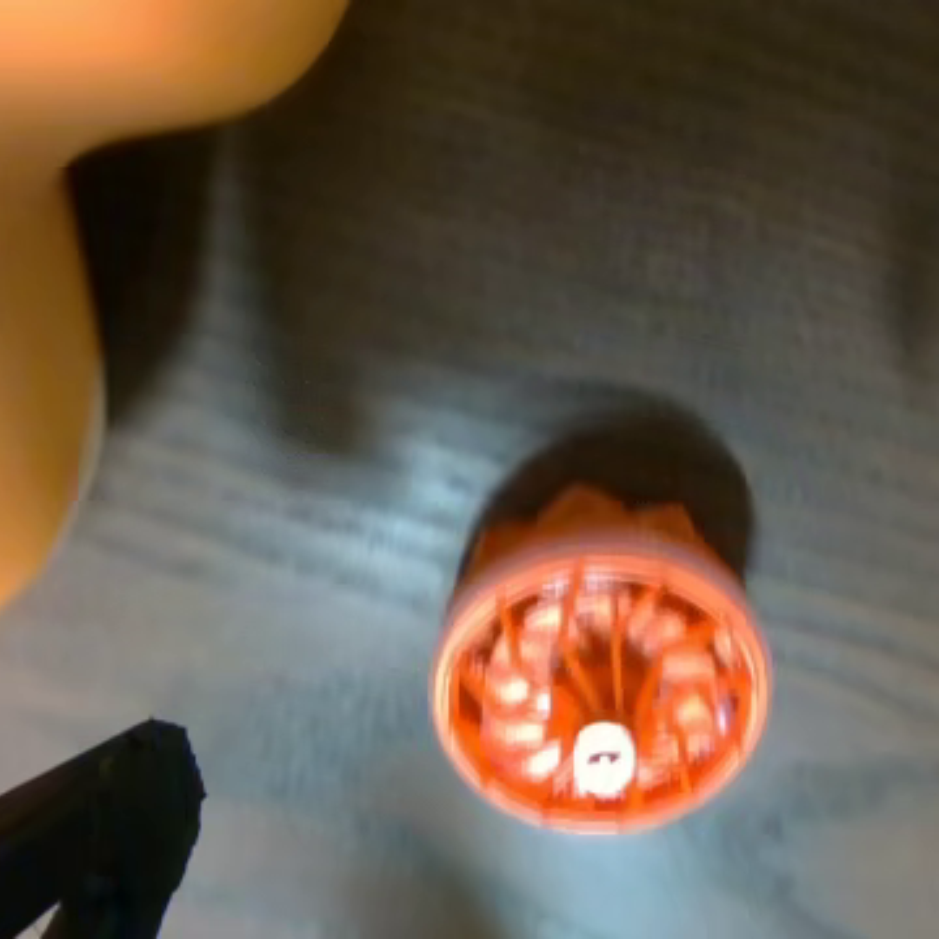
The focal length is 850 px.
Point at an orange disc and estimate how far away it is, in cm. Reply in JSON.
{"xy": [598, 689], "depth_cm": 12.3}
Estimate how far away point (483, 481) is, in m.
0.138
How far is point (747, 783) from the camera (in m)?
0.163
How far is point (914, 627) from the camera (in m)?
0.151
